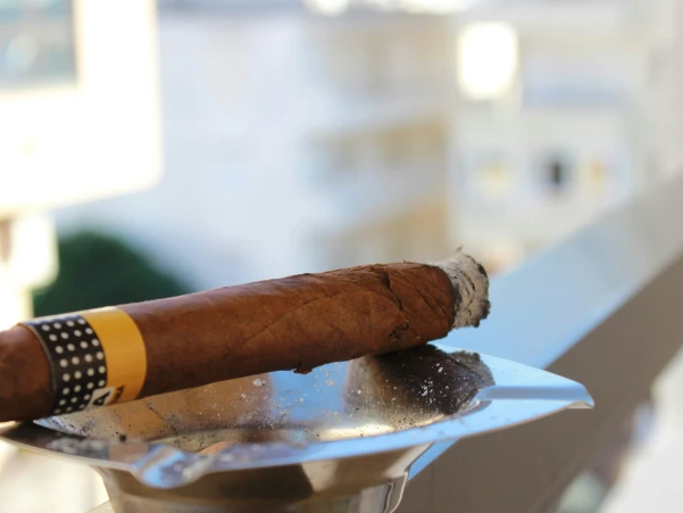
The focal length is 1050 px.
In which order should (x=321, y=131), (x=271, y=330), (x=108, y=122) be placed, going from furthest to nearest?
(x=321, y=131) > (x=108, y=122) > (x=271, y=330)

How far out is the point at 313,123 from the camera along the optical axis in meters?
6.81

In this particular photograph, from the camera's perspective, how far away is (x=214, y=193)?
23.7 feet

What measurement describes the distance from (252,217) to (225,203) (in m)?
0.25

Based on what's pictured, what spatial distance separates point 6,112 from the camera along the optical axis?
3320mm

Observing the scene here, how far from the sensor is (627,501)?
3.42 feet

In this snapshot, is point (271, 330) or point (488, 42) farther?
point (488, 42)

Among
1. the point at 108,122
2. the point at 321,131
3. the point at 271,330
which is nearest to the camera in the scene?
the point at 271,330

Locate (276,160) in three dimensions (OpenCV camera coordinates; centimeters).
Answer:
(-42, -62, 684)

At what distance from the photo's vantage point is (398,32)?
7323 millimetres

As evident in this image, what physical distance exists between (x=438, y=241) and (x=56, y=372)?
8166 mm

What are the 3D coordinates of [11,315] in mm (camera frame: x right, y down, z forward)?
(-1096, 197, 3495)

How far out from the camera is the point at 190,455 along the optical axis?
0.76 feet

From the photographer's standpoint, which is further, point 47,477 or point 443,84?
point 443,84

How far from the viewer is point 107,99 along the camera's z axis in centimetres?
367

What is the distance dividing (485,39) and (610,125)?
1211mm

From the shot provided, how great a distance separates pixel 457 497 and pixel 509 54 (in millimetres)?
6783

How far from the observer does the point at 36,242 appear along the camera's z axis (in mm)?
3617

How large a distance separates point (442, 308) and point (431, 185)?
7.64m

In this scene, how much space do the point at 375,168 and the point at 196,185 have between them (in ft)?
4.08

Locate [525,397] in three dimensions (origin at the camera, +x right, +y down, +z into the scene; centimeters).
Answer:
(5, 4, 28)

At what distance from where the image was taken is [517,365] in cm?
32

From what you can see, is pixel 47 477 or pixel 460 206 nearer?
pixel 47 477
